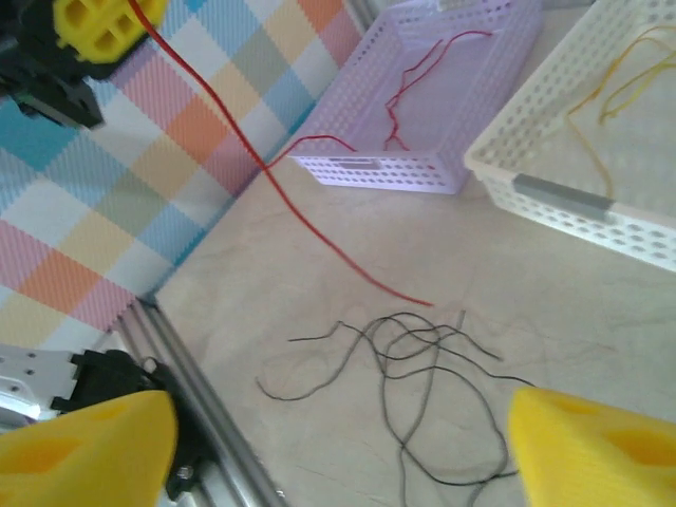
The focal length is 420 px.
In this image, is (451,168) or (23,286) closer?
(451,168)

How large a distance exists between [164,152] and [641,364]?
0.713 meters

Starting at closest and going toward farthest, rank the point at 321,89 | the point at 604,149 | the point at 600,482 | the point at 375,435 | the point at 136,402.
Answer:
the point at 600,482 < the point at 136,402 < the point at 375,435 < the point at 604,149 < the point at 321,89

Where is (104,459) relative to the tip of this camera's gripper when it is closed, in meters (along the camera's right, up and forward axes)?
(-0.040, 0.001, -0.024)

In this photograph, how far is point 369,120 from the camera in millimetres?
673

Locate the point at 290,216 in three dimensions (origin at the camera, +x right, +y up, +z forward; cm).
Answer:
(-6.6, 6.1, 64.9)

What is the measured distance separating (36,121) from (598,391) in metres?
0.753

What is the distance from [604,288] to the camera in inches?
13.62

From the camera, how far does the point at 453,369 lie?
0.378 m

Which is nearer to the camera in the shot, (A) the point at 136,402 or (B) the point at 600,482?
(B) the point at 600,482

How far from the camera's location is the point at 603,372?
12.35 inches

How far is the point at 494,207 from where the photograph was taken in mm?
451

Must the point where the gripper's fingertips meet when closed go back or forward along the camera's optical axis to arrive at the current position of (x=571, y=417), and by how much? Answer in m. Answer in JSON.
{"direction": "back", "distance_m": 0.019}

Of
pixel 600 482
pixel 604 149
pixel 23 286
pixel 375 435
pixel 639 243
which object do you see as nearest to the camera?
pixel 600 482

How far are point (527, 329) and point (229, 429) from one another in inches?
13.45

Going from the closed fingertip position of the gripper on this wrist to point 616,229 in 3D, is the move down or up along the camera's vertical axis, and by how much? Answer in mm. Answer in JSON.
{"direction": "up", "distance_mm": 55}

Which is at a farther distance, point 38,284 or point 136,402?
point 38,284

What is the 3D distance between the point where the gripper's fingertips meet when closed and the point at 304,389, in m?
0.379

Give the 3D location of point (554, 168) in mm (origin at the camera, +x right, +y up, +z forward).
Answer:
(233, 91, 434)

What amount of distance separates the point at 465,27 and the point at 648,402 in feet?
1.901

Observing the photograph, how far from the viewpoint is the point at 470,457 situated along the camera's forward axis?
1.083ft

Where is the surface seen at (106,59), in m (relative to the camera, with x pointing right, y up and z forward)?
(-0.103, 0.088, 0.186)

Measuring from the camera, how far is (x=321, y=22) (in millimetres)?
813

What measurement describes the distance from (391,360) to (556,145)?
0.962 ft

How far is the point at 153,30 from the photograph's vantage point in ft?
0.622

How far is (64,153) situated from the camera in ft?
2.066
